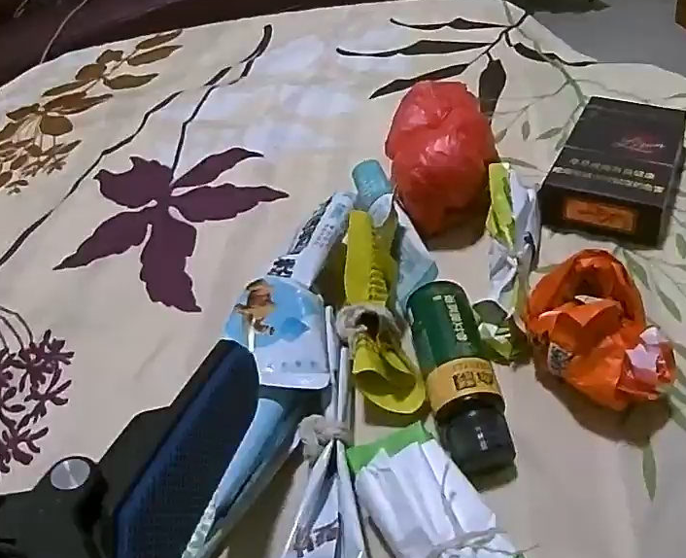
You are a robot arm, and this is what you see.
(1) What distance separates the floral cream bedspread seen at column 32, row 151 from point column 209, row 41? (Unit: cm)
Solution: 21.5 cm
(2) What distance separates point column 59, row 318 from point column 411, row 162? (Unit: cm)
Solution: 18.4 cm
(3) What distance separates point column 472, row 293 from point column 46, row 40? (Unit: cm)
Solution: 166.6 cm
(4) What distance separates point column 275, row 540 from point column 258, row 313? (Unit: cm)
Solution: 8.0 cm
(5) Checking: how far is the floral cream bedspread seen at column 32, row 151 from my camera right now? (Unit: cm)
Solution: 39.9 cm
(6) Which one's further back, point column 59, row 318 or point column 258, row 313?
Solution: point column 59, row 318
